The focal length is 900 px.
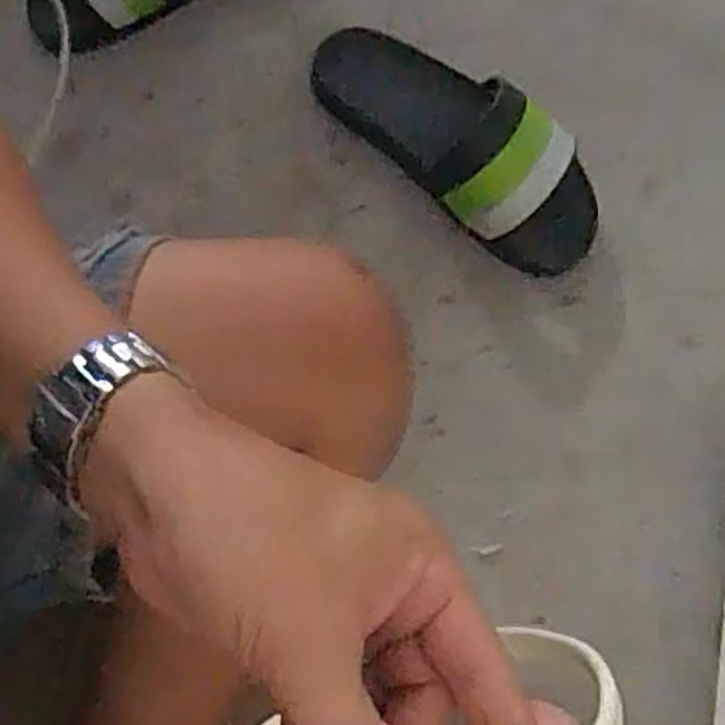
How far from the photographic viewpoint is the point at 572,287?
697mm

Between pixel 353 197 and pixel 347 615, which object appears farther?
pixel 353 197

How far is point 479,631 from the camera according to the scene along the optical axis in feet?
0.936

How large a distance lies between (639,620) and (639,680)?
0.127 feet

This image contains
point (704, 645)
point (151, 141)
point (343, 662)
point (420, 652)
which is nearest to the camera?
point (343, 662)

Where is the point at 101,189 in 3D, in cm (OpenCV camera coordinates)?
(-19.8, -13.1, 66.8)

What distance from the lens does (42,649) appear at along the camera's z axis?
0.501 meters

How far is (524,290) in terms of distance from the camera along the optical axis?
0.696 metres

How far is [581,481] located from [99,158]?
0.428 metres

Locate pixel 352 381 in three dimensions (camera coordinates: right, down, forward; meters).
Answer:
(-0.006, 0.011, 0.507)

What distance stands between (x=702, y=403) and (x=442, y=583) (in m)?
0.441

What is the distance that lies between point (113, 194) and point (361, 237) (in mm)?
191

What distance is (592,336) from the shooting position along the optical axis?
68.9cm

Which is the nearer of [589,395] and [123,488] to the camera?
[123,488]

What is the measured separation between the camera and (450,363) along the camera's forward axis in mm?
671

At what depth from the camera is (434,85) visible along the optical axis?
27.68 inches

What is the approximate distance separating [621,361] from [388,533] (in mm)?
453

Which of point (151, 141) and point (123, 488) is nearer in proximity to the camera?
point (123, 488)

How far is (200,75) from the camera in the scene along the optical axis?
72.9cm

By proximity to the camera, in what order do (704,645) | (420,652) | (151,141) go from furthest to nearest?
(151,141) → (704,645) → (420,652)

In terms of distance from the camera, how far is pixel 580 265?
69.8 centimetres

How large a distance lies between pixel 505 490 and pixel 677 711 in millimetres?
174

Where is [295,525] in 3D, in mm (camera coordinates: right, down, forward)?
(-19, 47, 258)
